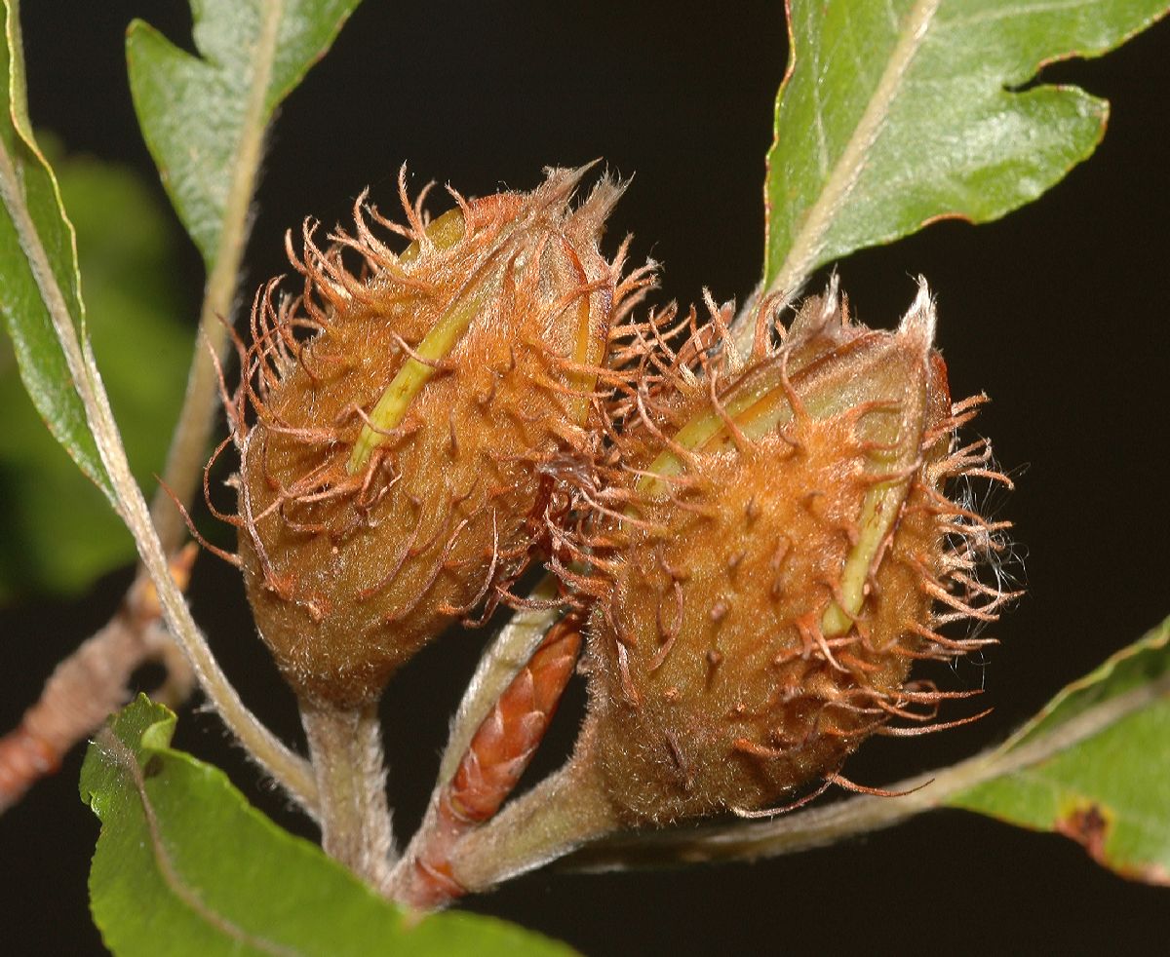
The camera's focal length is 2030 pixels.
the beech nut husk located at 411,422 span: 22 millimeters
depth to the beech nut husk located at 411,422: 77 millimeters
